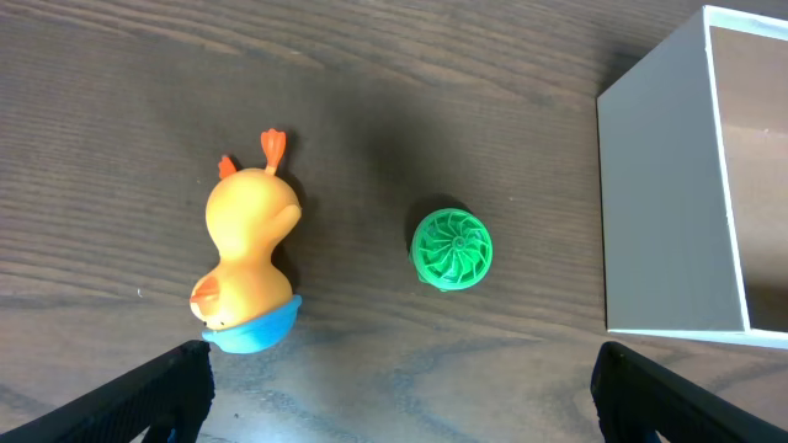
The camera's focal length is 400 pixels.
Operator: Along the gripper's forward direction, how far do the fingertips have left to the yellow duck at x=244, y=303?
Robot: ~9.4 centimetres
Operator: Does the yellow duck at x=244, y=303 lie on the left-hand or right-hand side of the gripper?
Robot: left
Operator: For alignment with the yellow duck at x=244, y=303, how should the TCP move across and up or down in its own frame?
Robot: 7.8 centimetres to the left and 5.5 centimetres down
